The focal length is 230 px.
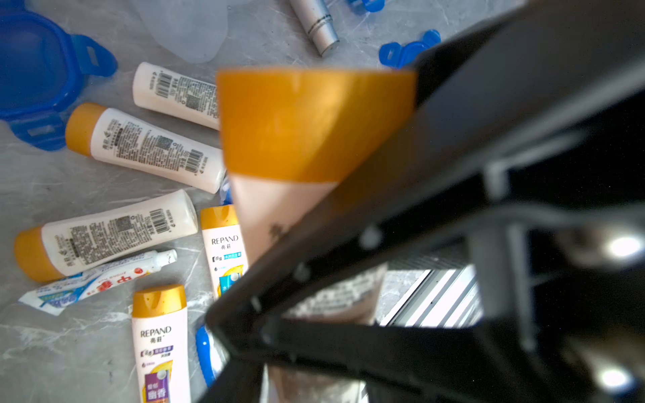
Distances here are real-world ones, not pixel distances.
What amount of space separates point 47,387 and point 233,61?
1.033 feet

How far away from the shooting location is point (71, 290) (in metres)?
0.178

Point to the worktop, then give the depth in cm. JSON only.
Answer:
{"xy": [70, 349], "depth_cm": 19.0}

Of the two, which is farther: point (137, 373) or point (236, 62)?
point (236, 62)

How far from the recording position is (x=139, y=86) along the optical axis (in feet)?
0.622

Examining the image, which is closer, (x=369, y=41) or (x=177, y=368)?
(x=177, y=368)

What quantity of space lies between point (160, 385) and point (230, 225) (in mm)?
132

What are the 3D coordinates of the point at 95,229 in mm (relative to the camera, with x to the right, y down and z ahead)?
(-172, 23, 177)

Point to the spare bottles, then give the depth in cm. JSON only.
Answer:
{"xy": [146, 146], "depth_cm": 18.9}

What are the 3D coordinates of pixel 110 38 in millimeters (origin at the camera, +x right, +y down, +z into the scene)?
(-188, -138, 207)

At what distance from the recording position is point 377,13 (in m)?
0.295

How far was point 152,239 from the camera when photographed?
19.0cm

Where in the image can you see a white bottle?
(314, 122)

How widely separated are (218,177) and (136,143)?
6.8 centimetres

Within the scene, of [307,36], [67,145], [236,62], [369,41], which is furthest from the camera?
[369,41]

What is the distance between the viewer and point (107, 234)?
0.586ft

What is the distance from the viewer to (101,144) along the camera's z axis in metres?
0.183

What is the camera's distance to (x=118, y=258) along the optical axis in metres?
0.197

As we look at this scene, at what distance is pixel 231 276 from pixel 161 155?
0.115 metres

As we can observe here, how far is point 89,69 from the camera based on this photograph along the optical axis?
193mm
